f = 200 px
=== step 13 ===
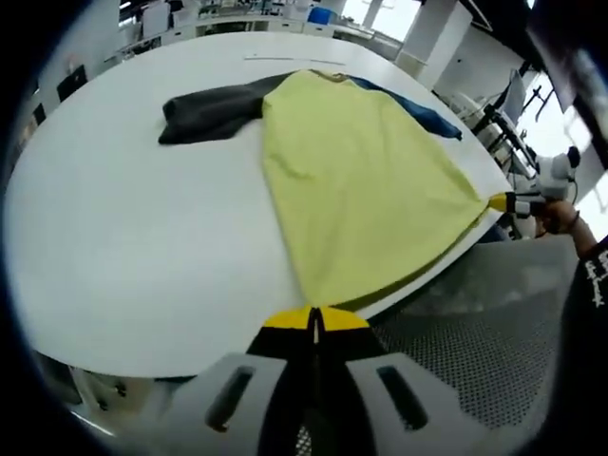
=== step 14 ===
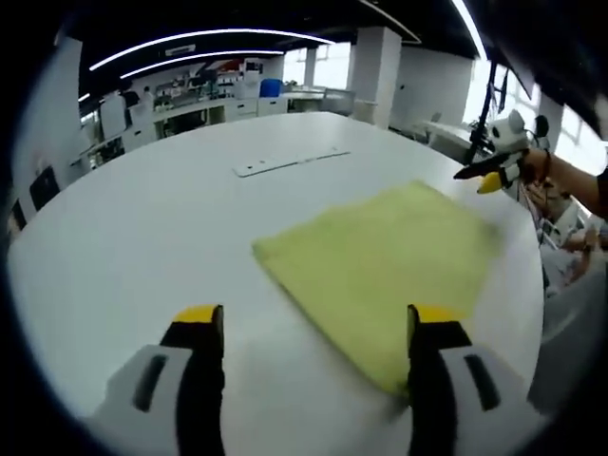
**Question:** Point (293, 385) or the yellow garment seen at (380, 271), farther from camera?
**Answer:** the yellow garment seen at (380, 271)

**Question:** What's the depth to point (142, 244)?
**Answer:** about 7.9 inches

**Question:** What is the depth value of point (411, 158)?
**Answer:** about 21.1 inches

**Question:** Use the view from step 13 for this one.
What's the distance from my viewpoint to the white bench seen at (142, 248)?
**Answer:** about 5.1 inches

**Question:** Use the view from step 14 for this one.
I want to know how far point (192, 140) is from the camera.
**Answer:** about 22.5 inches

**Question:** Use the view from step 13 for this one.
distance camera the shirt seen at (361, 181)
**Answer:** about 8.7 inches

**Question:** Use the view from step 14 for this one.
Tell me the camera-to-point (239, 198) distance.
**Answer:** about 11.8 inches

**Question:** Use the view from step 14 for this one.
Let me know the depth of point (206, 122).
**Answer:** about 92.2 inches

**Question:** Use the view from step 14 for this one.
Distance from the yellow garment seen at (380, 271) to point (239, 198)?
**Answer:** about 9.0 inches

